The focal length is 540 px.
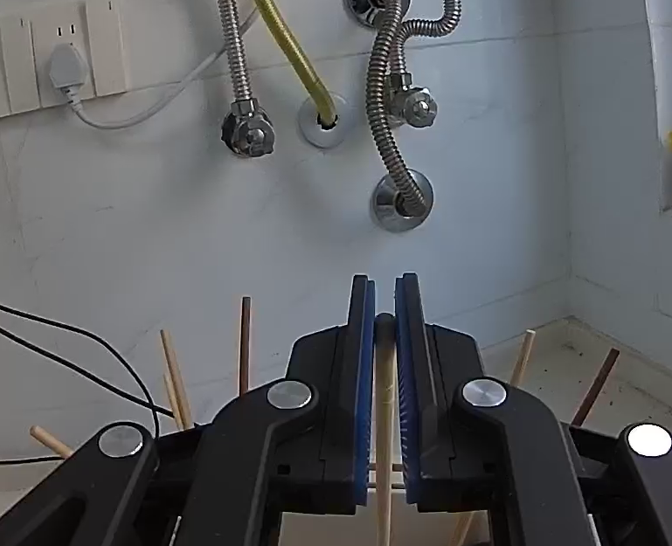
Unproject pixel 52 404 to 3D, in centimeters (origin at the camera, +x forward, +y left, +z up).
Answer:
(51.8, 30.5, -15.7)

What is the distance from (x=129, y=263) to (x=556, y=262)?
1.607 feet

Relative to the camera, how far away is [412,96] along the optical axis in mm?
435

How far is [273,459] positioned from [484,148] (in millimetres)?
532

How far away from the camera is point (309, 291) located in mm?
552

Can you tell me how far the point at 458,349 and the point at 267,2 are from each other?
393 millimetres

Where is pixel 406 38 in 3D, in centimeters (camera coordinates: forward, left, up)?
(44.9, -6.3, 21.0)

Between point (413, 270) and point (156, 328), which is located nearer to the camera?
point (156, 328)

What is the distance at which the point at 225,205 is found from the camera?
19.69 inches

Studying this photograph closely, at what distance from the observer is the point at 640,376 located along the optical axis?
0.539 m

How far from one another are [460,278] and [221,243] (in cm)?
26.6

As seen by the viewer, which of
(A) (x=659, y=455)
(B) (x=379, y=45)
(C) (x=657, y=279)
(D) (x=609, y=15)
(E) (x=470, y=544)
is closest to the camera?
(A) (x=659, y=455)

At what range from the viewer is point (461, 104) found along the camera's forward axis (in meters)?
0.530

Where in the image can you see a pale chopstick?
[383, 499]

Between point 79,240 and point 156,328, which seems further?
point 156,328

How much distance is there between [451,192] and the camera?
0.559 metres

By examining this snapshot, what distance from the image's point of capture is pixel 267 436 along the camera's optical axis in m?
0.077

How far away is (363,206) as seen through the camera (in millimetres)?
537
